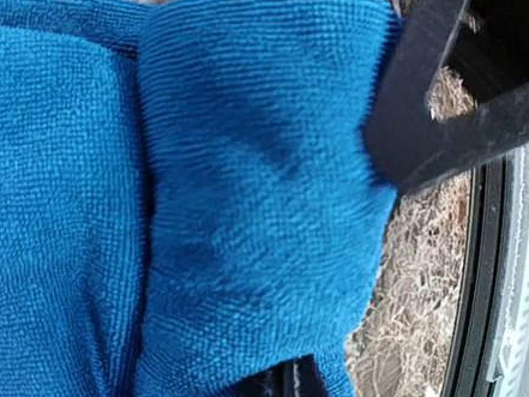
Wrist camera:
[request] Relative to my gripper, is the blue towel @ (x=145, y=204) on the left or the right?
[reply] Confirmed: left.
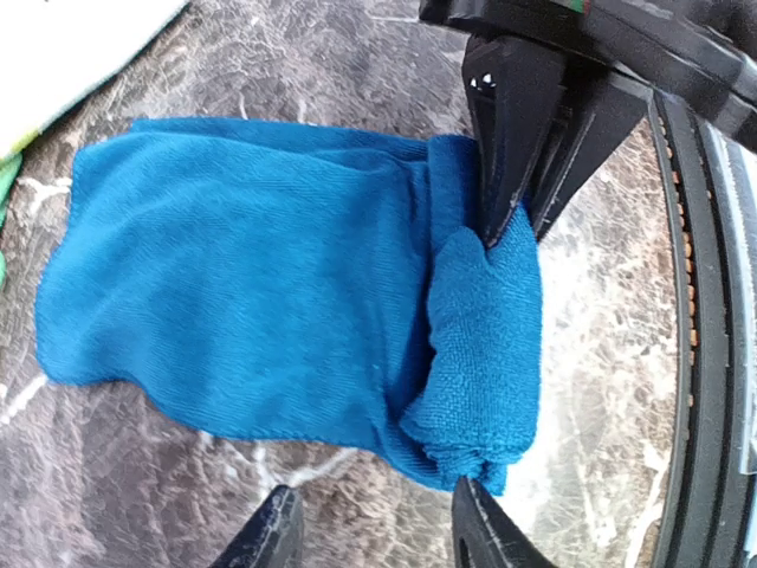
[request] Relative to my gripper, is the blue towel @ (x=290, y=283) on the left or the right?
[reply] Confirmed: left.
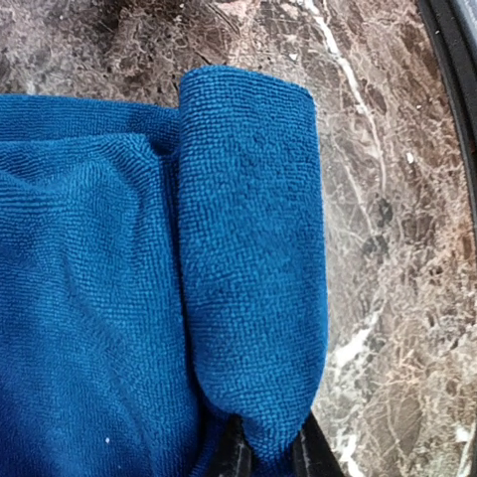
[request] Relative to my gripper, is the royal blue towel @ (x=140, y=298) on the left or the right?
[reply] Confirmed: left.
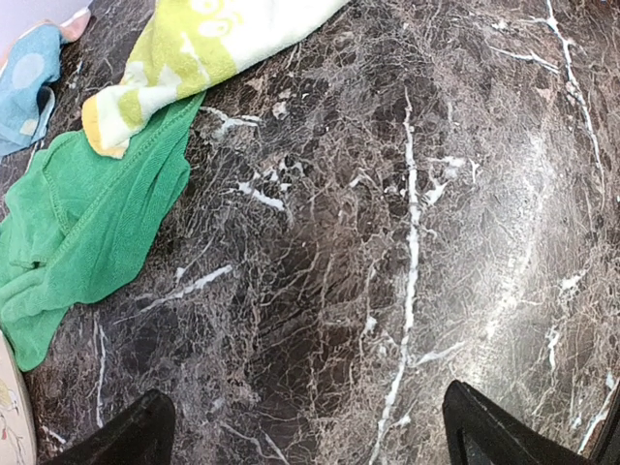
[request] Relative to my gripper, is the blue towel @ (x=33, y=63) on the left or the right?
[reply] Confirmed: left.
